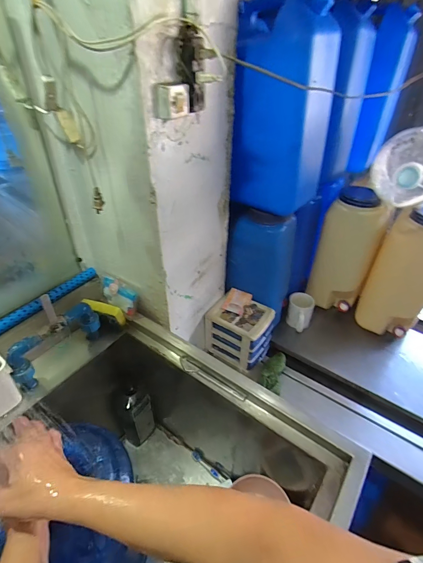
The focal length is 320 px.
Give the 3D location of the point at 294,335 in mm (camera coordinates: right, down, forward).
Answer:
(292, 188, 1107)

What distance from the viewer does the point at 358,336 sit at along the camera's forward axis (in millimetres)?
1094

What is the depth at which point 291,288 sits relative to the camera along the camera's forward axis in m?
1.196

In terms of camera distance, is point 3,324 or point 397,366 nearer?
point 3,324

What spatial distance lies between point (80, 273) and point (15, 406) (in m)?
0.333

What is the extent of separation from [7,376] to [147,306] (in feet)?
1.053

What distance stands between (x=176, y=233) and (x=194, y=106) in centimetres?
23.9

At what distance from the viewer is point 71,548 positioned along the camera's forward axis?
0.472 meters

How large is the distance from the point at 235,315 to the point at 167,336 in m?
0.257

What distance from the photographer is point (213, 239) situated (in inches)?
31.82

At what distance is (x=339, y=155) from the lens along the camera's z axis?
3.099ft

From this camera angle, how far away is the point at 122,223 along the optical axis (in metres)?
0.672

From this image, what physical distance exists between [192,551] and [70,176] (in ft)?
2.270

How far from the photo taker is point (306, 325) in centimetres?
105.4

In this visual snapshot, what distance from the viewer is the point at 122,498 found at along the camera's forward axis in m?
0.329

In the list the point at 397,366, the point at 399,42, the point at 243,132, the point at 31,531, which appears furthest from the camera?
the point at 397,366

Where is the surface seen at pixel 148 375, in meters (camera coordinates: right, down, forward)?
(-0.184, 0.274, 0.918)

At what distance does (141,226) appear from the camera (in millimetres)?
633

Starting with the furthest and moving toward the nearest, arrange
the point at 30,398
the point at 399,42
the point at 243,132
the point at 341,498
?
the point at 399,42 → the point at 243,132 → the point at 30,398 → the point at 341,498

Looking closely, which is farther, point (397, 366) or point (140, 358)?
point (397, 366)

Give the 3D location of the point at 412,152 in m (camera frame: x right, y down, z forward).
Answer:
(0.492, -0.315, 0.772)

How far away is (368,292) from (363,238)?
0.762 ft

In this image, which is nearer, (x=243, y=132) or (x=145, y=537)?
(x=145, y=537)
